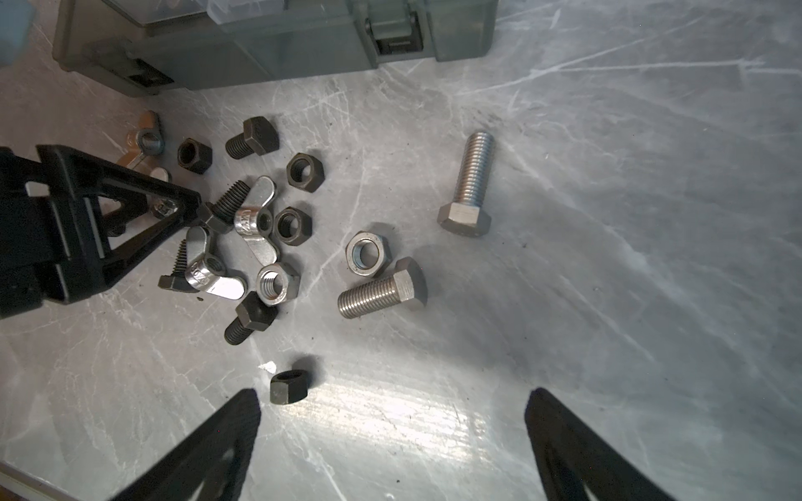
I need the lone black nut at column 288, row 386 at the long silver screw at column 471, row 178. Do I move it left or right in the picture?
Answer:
Right.
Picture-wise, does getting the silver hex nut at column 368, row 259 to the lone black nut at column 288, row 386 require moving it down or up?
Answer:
Down.
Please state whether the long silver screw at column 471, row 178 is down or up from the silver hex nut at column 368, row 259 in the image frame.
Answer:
Up.
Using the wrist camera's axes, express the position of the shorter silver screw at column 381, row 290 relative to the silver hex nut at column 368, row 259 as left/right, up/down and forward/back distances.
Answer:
0.9 cm to the right, then 1.5 cm down, then 2.2 cm back.
